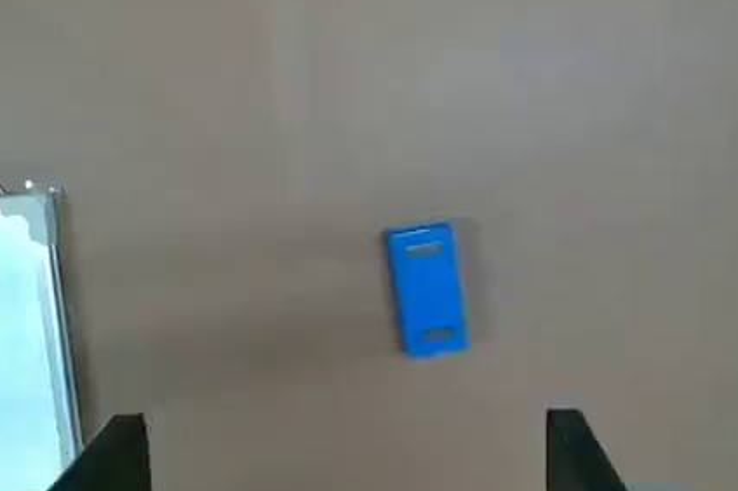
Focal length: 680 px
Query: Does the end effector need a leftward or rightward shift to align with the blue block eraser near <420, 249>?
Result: Right.
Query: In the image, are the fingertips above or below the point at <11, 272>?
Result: Below.
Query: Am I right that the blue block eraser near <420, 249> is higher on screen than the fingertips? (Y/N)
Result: Y.
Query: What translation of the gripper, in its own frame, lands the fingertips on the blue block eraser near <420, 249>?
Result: Right by 0.032 m, down by 0.050 m and forward by 0.396 m.
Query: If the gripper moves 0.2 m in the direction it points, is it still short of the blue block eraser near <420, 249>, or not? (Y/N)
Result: Y.
